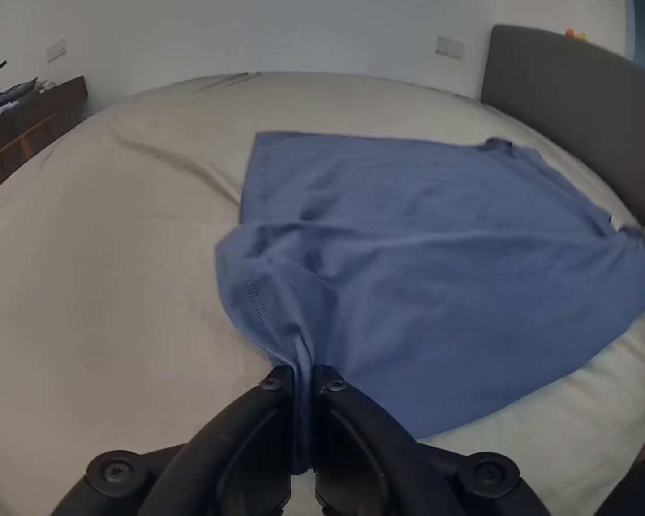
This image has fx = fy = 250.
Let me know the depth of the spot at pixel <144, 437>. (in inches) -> 3.6 inches
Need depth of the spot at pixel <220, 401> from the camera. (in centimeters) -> 11.5 centimeters
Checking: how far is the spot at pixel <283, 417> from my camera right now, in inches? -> 3.0 inches
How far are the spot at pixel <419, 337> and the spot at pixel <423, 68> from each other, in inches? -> 56.5 inches
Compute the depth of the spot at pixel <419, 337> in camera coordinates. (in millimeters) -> 148 millimeters
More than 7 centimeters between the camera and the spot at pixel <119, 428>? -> yep
